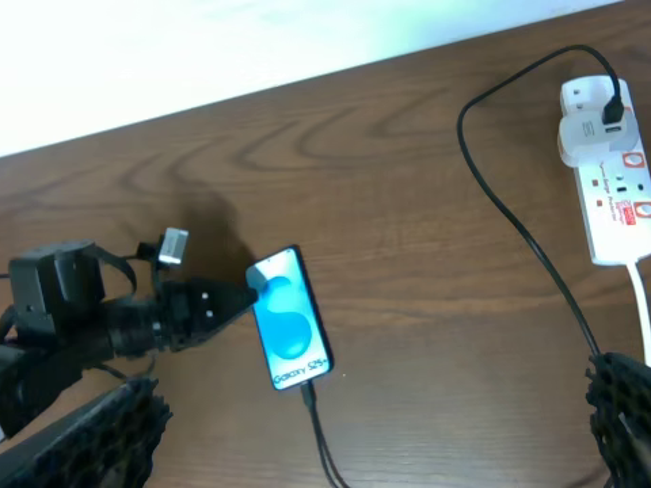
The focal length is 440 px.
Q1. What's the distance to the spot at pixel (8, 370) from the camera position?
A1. 37.2 cm

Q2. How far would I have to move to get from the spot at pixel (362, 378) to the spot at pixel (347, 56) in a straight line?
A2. 40.9 cm

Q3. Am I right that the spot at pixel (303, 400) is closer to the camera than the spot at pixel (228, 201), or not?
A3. yes

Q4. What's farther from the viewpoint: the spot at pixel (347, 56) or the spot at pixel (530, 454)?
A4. the spot at pixel (347, 56)

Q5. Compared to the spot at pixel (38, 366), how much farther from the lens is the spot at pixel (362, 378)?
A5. 9.6 cm

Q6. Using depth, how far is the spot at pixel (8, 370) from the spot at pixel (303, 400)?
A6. 27.3 cm

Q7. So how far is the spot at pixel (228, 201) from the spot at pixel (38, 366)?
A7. 29.9 cm

